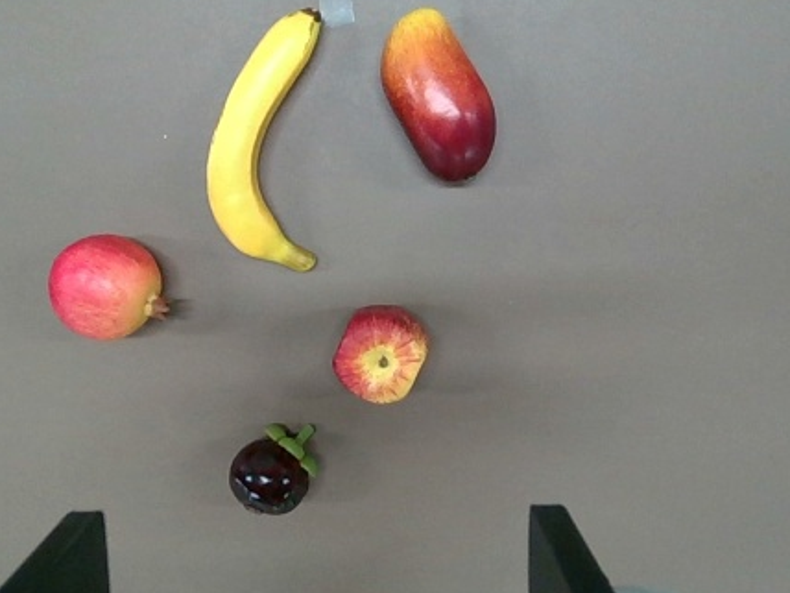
Suppose the fruit group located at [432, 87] leans over sideways onto the yellow banana. Which side of the fruit group should be propped, left or right, camera's view?
Left.
Suppose the fruit group leans over sideways onto the yellow banana. Which side of the fruit group should be propped, right or left, camera's view?
Left.
